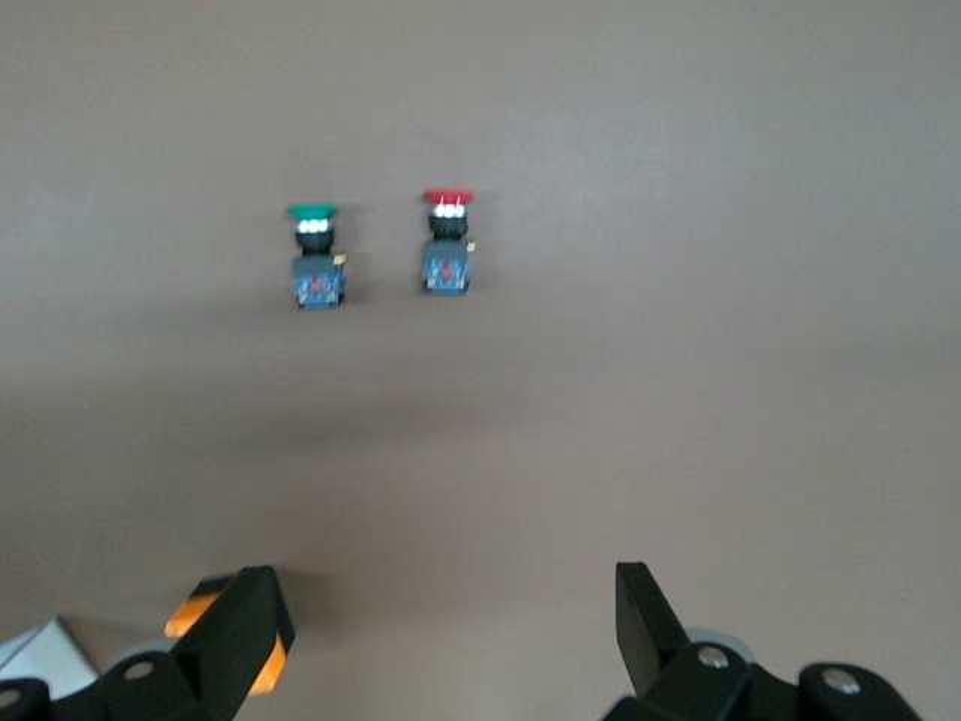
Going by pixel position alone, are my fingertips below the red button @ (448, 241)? Yes.
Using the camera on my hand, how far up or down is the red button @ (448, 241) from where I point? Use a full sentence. In the gripper frame, the vertical correction needed to align with the red button @ (448, 241) is 120 mm up.
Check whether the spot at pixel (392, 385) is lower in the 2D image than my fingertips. No.
